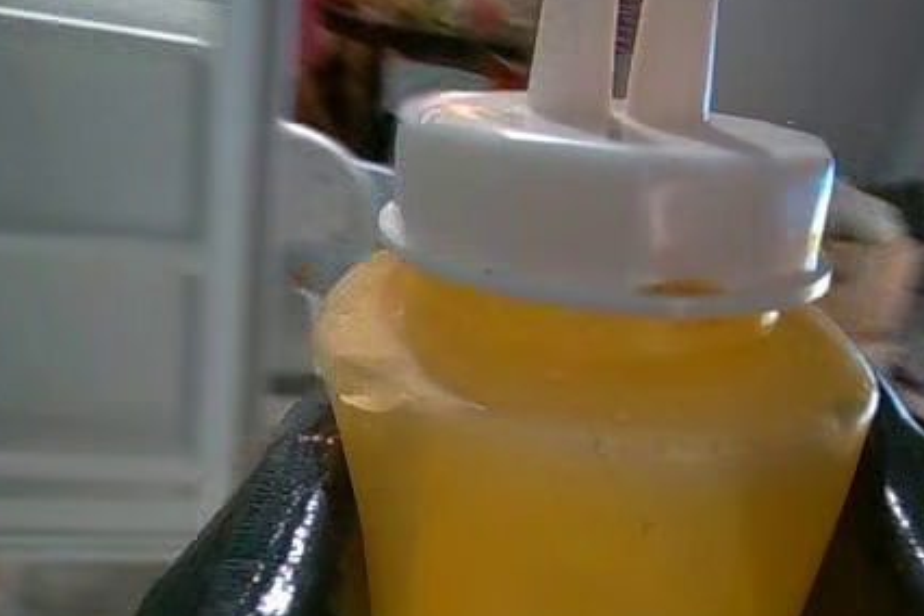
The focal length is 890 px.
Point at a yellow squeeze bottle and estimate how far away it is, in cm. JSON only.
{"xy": [604, 415], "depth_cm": 6.1}
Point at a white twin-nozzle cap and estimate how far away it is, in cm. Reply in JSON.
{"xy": [569, 194], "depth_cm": 6.1}
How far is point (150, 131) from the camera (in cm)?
83.4
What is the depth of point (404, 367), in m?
0.065
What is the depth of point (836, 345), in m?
0.073
